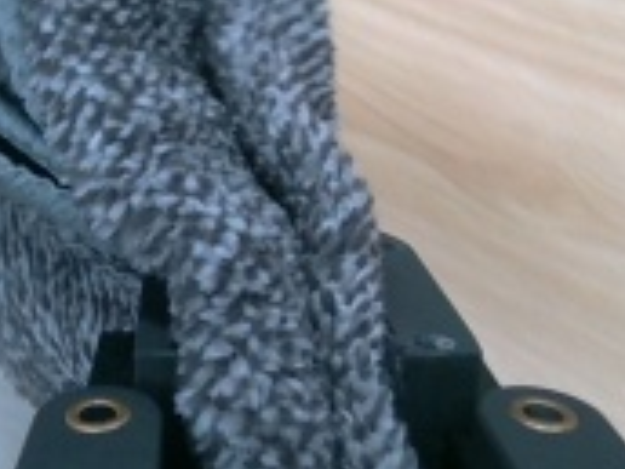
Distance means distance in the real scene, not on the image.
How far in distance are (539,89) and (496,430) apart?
0.233 m

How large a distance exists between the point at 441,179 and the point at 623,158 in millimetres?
57

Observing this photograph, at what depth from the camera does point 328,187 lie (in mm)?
87

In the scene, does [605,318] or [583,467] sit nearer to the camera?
[583,467]

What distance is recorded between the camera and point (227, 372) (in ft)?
0.244

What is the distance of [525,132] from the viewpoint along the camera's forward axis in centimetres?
27.6

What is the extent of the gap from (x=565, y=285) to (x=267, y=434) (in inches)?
7.47

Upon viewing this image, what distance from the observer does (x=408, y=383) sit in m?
0.077

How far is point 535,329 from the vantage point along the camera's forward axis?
237 mm

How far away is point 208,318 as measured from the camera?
7.7 cm

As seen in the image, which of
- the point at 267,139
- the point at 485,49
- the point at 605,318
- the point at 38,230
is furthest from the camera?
the point at 485,49

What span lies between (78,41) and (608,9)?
0.854 ft

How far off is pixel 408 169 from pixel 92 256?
0.597ft

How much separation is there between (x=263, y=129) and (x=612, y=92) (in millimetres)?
224

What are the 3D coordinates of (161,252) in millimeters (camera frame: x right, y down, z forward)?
(-16, 2, 82)

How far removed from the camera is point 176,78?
90 millimetres

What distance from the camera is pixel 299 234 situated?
0.280ft

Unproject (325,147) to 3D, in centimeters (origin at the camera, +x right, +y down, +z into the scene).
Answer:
(0.1, -1.0, 8.9)

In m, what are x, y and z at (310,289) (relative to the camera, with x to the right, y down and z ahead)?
(0.000, 0.006, 0.082)

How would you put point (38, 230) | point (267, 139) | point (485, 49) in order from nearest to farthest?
point (267, 139)
point (38, 230)
point (485, 49)

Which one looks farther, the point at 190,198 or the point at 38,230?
the point at 38,230

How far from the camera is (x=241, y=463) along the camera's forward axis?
0.071m

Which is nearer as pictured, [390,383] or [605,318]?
[390,383]
